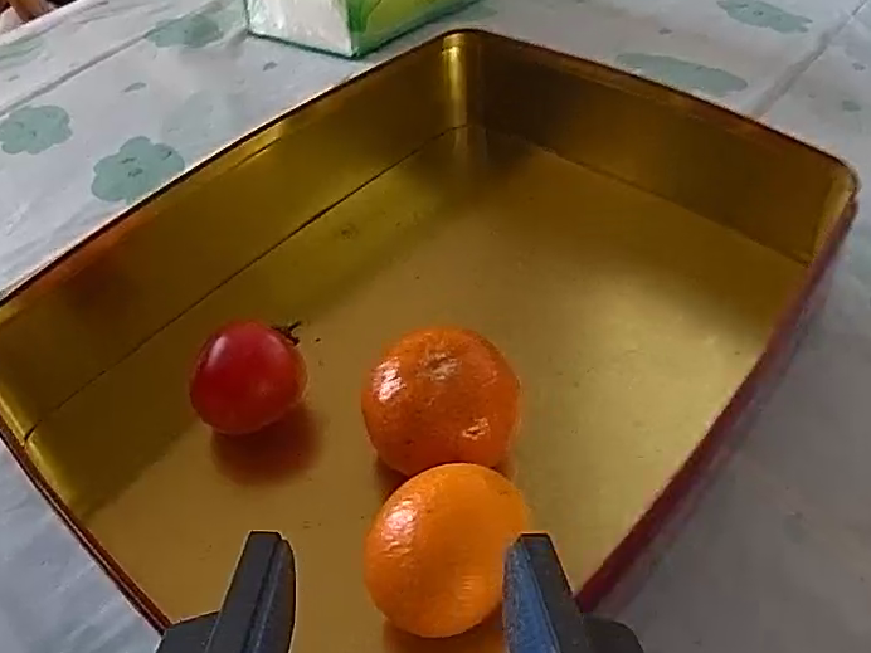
[request] The red tomato at pixel (248, 376): which way does the gold tray at pixel (653, 183) have to move to get there, right or left?
1: right
2: left
[reply] 2
[request] Can you confirm whether the red tomato at pixel (248, 376) is narrower than 2 cm?
1: Yes
2: No
[reply] 2
[request] Say whether the red tomato at pixel (248, 376) appears up or down from the gold tray at pixel (653, 183) in the image.
1: up
2: down
[reply] 2
